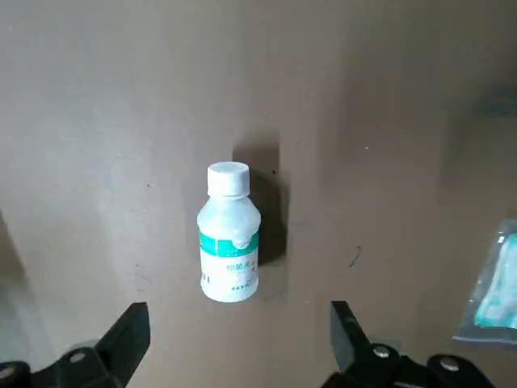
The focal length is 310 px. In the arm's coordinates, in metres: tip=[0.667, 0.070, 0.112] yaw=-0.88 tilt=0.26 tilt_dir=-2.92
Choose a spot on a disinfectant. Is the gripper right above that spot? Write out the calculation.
Disinfectant: at (228, 238)
Going straight down, the gripper lands at: (261, 232)
Offset right in the image ≈ -0.022 m
Offset up in the image ≈ 0.002 m
Image right, in the arm's axes = (cos(yaw), sin(yaw)) = (cos(-0.88), sin(-0.88)) = (0.637, -0.771)
Image up, in the arm's axes = (-sin(yaw), cos(yaw)) = (0.771, 0.637)
Move = offset right · image right + offset up · image up = -0.022 · (0.637, -0.771) + 0.002 · (0.771, 0.637) = (-0.012, 0.018) m
Goal = tip + move = (0.667, 0.070) + (-0.012, 0.018) = (0.655, 0.088) m
Length of the move = √((-0.012)² + 0.018²) = 0.022 m
Lined up (within 0.02 m)? 0.022 ≥ 0.02, so no
